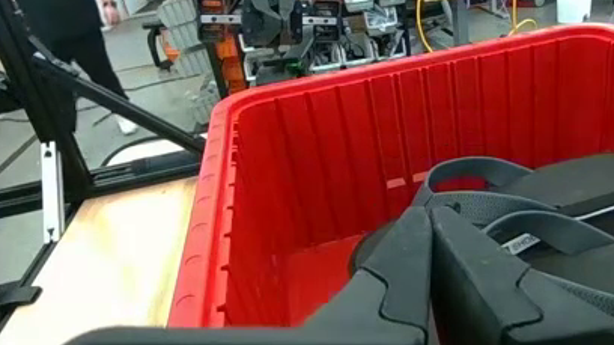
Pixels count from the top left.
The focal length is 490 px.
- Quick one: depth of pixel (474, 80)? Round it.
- Close to 52 cm.
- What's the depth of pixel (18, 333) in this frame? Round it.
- 58 cm.
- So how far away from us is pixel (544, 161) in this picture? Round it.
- Approximately 57 cm.
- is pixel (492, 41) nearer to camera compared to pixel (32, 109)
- yes
